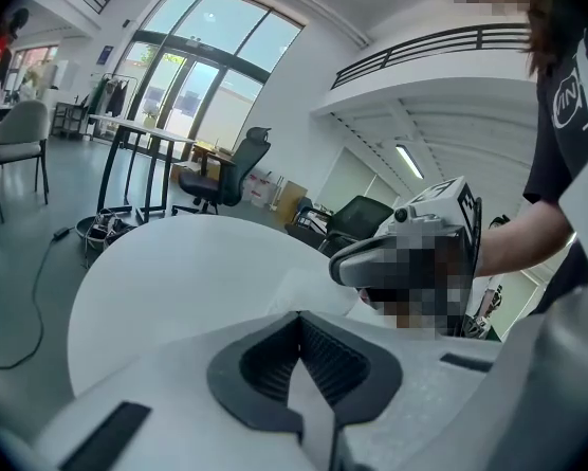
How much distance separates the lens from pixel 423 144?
2.159 meters

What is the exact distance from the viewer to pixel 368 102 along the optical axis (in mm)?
1856

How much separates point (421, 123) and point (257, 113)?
3179 mm

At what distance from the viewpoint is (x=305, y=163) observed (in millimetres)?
3708

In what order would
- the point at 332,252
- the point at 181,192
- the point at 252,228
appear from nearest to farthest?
the point at 252,228 < the point at 332,252 < the point at 181,192

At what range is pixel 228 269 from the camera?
24.6 centimetres

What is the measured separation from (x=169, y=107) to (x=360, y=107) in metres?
3.979

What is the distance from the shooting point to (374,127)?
2.843 m

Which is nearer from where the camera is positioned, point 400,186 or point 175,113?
point 175,113

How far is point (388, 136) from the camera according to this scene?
2813 mm

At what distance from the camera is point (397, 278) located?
115 mm

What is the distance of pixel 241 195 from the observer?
150.6cm

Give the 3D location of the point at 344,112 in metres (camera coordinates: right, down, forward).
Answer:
(1.113, -2.731, 2.932)

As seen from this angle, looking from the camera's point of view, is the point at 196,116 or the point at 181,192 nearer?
the point at 181,192

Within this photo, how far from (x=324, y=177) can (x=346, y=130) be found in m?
1.382

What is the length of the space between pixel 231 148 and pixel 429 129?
3963 millimetres

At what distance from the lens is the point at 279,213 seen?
151.31 inches

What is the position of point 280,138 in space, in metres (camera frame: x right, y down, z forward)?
(-0.304, -2.215, 3.284)

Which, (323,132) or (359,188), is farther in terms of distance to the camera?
(359,188)

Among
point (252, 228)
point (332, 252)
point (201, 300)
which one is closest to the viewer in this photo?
point (201, 300)

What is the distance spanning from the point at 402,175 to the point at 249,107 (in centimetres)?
471.6

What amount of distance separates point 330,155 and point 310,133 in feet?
2.501

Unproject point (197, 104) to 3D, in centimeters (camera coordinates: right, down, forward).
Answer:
(-213.2, -287.0, 258.1)
